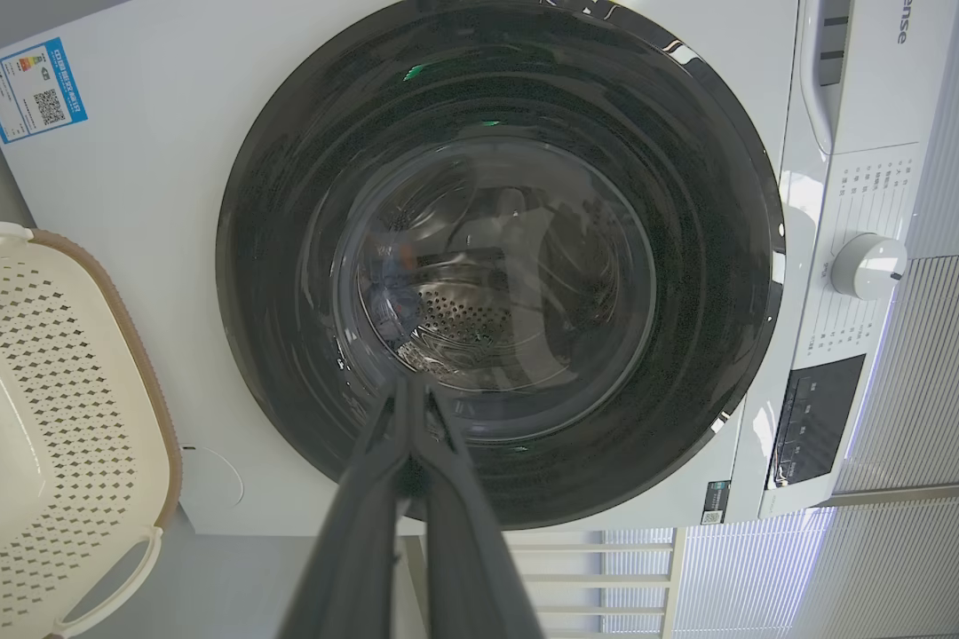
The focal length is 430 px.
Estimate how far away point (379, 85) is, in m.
0.295
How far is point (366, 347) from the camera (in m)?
0.426
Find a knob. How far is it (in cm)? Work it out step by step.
Location: (867, 265)
Endpoints: (859, 298), (877, 234)
Size in the image = sqrt((877 - 859)**2 + (298 - 234)**2) = 66 px
True size ~ 5.2 cm
Depth = focal length * true size / size in the image = 430 * 5.2 / 66 = 33.9 cm
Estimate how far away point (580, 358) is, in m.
0.401
